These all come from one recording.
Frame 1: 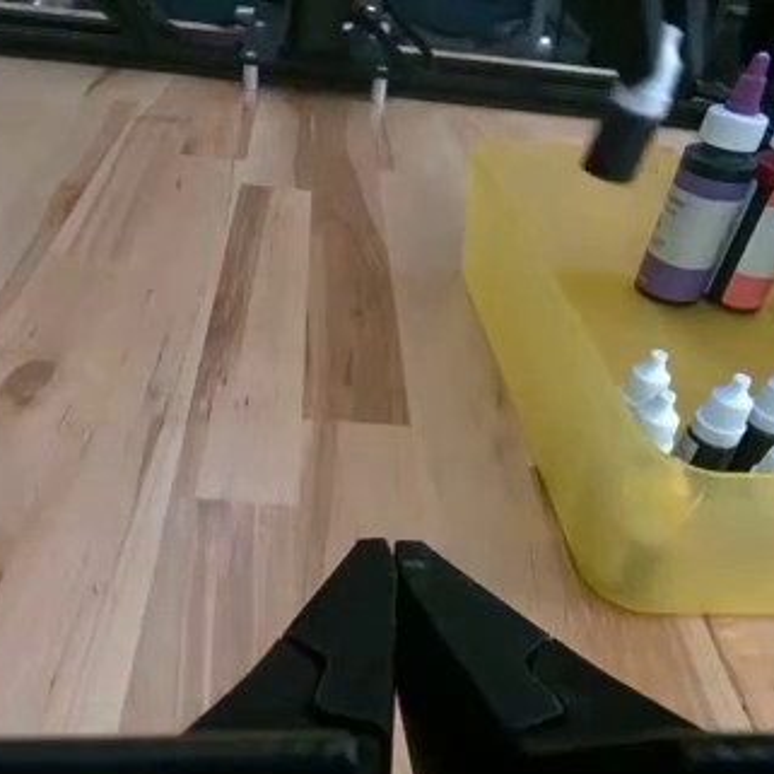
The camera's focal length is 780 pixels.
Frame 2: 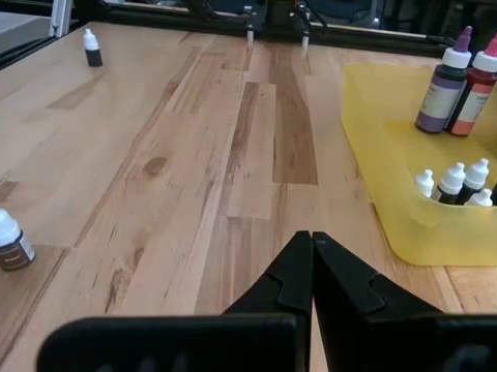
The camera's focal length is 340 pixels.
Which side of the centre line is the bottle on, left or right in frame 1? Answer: Right.
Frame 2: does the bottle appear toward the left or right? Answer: Right.
